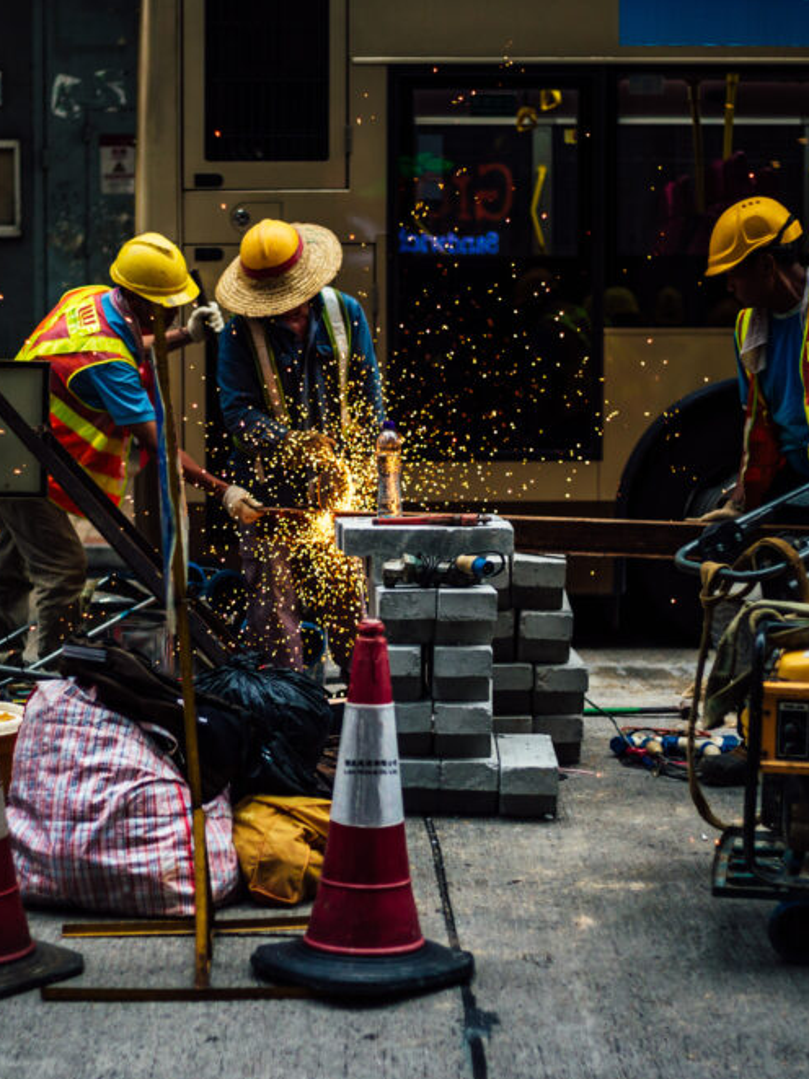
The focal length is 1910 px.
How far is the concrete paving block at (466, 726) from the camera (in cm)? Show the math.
Edge pixels: (432, 729), (493, 729)
Physical size: about 19.2 cm
Size in the image = 493 - 432 = 61 px
Depth = focal length * physical size / size in the image = 1910 * 19.2 / 61 = 601.2 cm
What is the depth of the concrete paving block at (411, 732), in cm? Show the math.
Edge pixels: (413, 702), (413, 757)
Physical size: about 17.5 cm
Size in the image = 757 - 702 = 55 px
Depth = focal length * physical size / size in the image = 1910 * 17.5 / 55 = 607.7 cm
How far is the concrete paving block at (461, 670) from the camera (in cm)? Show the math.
Edge pixels: (430, 674), (492, 673)
Physical size: about 19.6 cm
Size in the image = sqrt((492 - 430)^2 + (674 - 673)^2) = 62 px
Depth = focal length * physical size / size in the image = 1910 * 19.6 / 62 = 603.8 cm
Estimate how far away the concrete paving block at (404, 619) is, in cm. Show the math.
Edge pixels: (379, 615), (436, 615)
Physical size: about 18.1 cm
Size in the image = 436 - 379 = 57 px
Depth = focal length * physical size / size in the image = 1910 * 18.1 / 57 = 606.5 cm
